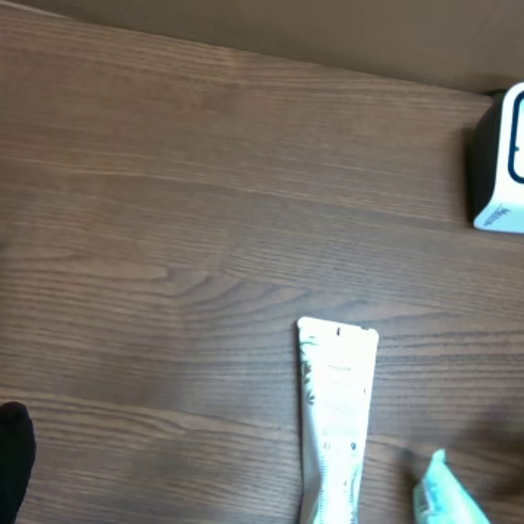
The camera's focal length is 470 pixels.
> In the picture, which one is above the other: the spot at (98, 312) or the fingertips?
The spot at (98, 312) appears above the fingertips in the picture.
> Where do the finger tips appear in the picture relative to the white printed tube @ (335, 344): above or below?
In the picture, the finger tips are below the white printed tube @ (335, 344).
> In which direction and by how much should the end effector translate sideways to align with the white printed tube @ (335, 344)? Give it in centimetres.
5.4 cm to the right, roughly.
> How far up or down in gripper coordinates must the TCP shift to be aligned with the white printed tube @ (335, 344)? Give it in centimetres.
Move 17.6 cm down.
